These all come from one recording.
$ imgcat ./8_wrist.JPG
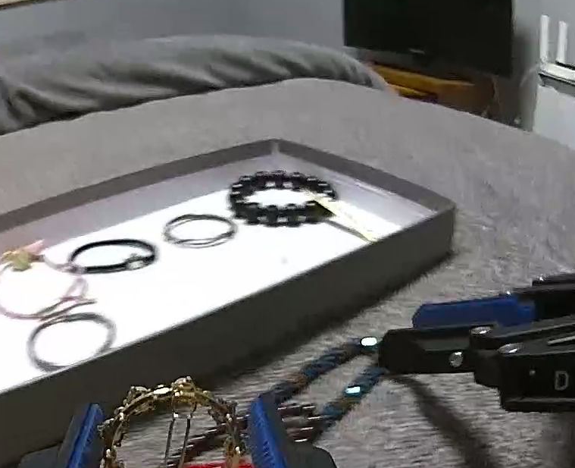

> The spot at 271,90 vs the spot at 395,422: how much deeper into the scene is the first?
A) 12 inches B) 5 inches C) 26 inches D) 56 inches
C
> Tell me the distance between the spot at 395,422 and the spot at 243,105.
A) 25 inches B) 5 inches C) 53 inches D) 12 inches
A
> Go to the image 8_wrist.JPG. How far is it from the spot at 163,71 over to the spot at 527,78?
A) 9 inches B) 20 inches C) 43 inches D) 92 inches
C
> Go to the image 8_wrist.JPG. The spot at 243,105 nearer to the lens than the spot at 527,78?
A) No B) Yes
B
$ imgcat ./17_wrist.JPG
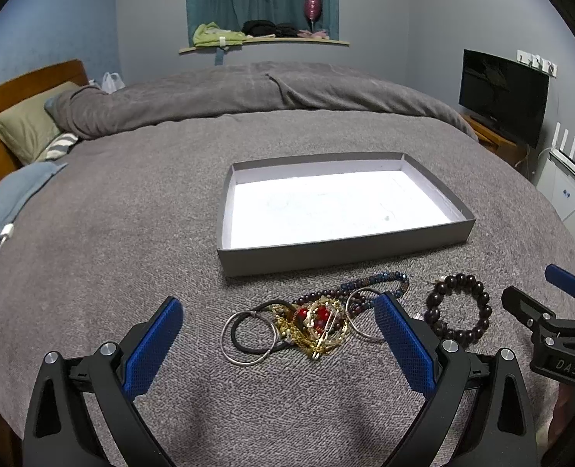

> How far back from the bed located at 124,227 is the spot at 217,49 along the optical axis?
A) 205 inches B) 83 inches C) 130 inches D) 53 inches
D
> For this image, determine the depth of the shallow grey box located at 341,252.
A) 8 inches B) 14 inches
A
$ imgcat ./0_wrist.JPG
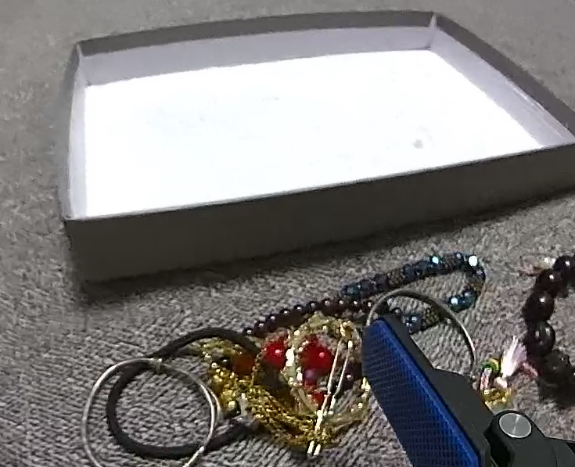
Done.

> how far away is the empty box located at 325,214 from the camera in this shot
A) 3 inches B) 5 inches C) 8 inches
C
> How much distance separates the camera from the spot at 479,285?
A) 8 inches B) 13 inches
A
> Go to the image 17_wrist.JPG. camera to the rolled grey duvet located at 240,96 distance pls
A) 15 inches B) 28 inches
B
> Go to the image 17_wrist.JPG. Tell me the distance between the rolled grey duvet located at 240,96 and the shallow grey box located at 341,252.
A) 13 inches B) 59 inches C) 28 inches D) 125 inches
C
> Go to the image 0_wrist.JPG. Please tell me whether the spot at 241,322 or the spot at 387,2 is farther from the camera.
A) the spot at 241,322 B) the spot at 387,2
B
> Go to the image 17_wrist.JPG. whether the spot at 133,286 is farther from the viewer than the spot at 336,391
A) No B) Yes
B
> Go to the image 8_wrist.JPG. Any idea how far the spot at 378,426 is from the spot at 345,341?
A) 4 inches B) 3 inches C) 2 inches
C
